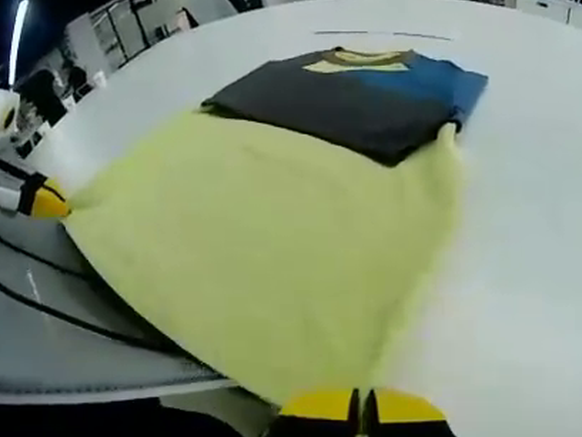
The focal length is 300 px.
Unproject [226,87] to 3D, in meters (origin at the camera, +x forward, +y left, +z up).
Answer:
(0.396, 0.100, 0.186)

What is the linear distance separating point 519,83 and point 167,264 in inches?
16.51

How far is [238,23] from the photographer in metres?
0.984

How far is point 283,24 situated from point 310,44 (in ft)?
1.053

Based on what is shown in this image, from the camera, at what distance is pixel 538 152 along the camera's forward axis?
0.184m

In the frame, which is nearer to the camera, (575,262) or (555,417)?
(555,417)

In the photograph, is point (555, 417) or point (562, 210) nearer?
point (555, 417)

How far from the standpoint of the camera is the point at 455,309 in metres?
0.131

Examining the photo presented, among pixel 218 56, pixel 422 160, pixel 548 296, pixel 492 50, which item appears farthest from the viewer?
pixel 218 56

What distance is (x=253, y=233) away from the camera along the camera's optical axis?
0.624 feet

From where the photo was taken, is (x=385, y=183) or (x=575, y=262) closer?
(x=575, y=262)

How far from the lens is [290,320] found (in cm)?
14.3

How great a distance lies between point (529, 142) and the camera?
194 mm

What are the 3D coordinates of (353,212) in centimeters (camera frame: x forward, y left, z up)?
(18.0, -3.8, 0.4)

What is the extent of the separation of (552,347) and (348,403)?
0.366 ft

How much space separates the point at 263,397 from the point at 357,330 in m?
0.056

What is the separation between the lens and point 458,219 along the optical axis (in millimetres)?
165

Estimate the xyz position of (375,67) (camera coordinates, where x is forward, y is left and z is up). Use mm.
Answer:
(339, -98, 196)

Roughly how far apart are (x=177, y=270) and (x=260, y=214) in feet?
0.218

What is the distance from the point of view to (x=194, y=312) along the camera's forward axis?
0.525 ft

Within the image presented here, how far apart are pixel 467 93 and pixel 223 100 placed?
0.287 meters

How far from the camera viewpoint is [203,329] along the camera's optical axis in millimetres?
151

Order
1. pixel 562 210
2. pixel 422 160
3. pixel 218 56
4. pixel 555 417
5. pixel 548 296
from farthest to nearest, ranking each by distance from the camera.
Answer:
pixel 218 56 → pixel 422 160 → pixel 562 210 → pixel 548 296 → pixel 555 417
